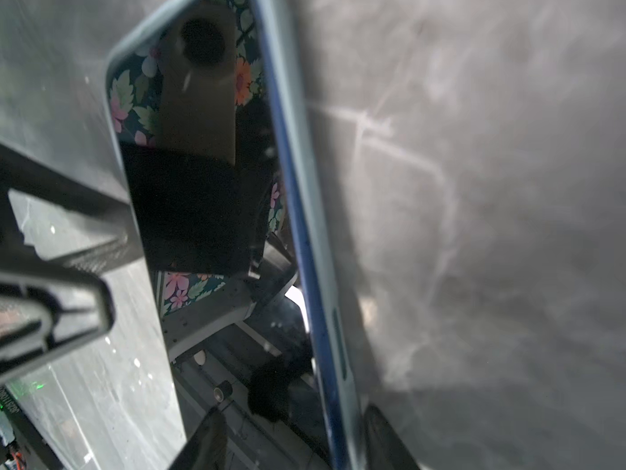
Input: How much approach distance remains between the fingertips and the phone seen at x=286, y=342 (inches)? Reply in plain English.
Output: 0.8 inches in the pointing direction.
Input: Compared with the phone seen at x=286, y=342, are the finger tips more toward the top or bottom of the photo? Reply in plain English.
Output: The finger tips are nearer the bottom of the photo than the phone seen at x=286, y=342.
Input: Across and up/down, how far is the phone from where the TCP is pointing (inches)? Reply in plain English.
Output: Shift 0.0 inches right and 0.5 inches up.
